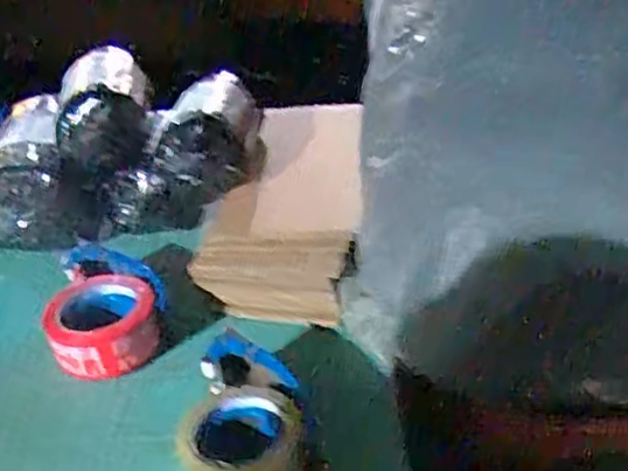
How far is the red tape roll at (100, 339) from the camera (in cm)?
76.9
